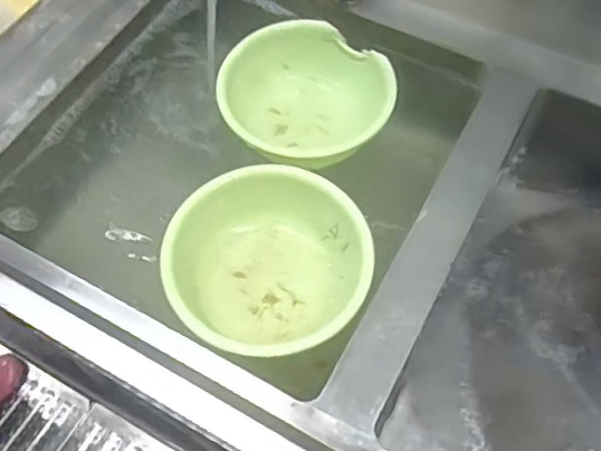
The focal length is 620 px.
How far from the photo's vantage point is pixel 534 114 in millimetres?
894

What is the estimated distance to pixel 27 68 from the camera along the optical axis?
0.861m

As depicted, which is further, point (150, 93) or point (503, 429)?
point (150, 93)

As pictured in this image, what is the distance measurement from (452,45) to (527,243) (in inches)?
13.13

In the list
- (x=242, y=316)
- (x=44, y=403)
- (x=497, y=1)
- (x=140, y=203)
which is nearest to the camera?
(x=242, y=316)

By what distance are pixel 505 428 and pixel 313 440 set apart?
0.943 feet

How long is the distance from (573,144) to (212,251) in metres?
0.614

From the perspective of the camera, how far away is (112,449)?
1390mm

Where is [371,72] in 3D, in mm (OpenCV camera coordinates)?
(99, -213, 868)

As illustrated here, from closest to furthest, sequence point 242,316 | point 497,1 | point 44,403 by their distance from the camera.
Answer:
1. point 242,316
2. point 497,1
3. point 44,403

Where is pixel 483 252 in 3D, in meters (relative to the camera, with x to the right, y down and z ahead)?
(0.259, 0.039, 0.886)

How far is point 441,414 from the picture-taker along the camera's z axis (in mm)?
824

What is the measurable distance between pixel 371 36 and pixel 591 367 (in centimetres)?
55.0

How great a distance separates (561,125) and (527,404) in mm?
469

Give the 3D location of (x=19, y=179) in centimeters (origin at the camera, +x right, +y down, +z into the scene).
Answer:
(-37.7, -6.2, 83.8)

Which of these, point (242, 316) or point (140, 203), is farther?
point (140, 203)

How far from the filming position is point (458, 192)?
0.739m

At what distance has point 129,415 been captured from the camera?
1.428m

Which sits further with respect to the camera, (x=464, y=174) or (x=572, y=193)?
(x=572, y=193)

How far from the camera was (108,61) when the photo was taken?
944 millimetres

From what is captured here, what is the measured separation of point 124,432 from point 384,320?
3.128 feet

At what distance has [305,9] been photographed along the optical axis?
100.4cm

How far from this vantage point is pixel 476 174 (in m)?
0.752
